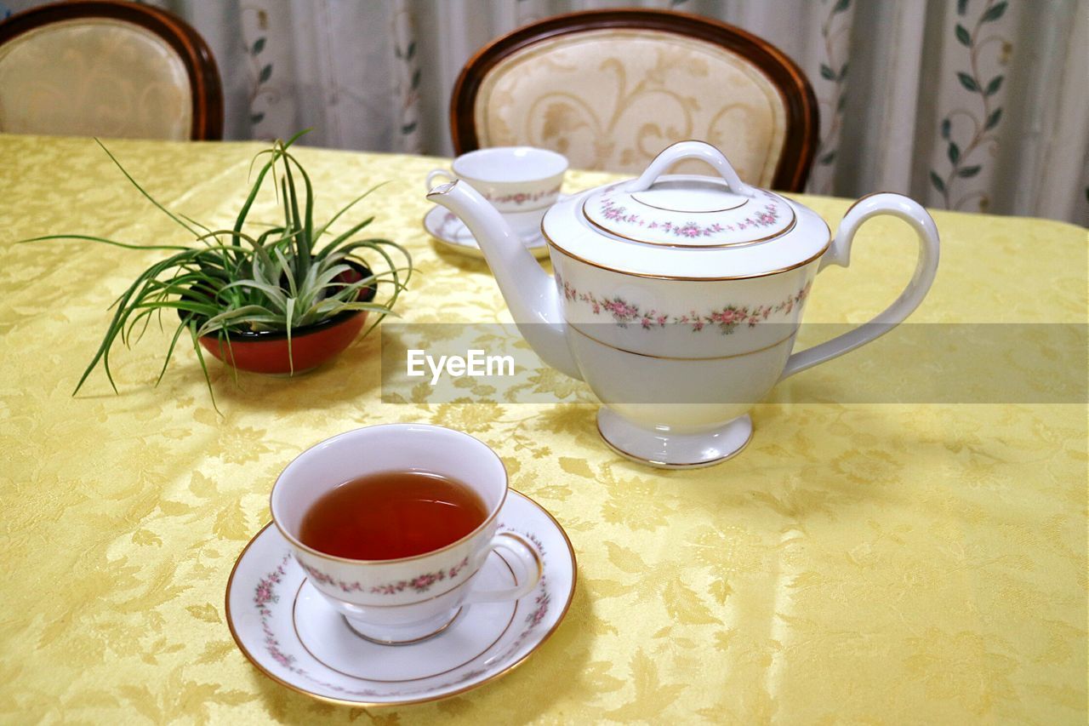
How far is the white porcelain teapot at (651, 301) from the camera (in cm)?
61.4
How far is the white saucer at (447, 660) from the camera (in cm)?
47.9
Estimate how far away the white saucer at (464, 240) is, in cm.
98.0
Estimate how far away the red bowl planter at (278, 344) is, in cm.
71.6
